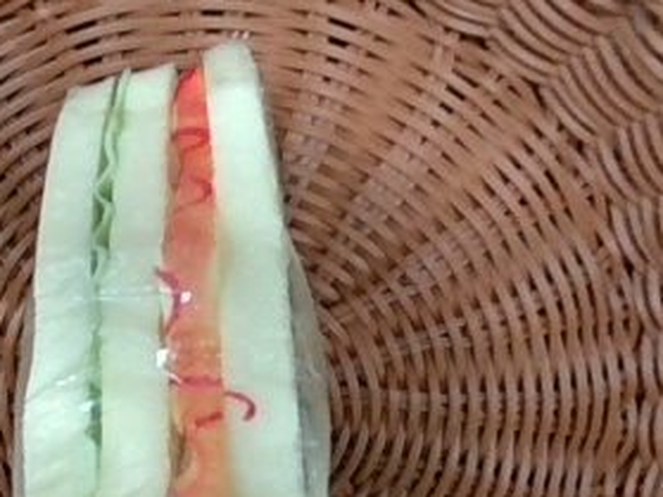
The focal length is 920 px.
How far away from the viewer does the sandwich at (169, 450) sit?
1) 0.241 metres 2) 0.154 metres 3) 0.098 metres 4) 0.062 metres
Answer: 2)
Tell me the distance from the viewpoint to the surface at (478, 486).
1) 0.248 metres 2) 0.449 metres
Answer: 1)
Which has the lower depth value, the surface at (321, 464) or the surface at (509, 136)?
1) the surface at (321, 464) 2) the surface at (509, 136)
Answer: 1)
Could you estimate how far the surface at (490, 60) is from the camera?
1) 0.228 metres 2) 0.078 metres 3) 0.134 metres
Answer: 1)
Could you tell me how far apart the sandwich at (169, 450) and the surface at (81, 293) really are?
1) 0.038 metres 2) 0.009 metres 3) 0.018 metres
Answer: 1)
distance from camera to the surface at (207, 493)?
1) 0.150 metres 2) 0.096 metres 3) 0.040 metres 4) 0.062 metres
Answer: 1)
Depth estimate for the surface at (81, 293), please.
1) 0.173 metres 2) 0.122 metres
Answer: 1)
